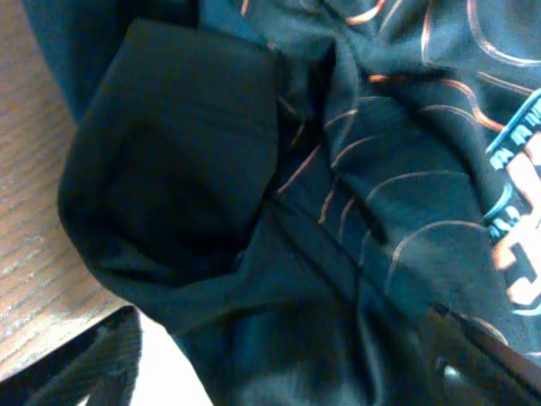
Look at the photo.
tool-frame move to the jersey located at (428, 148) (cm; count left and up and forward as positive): (-4.4, 4.1, 3.3)
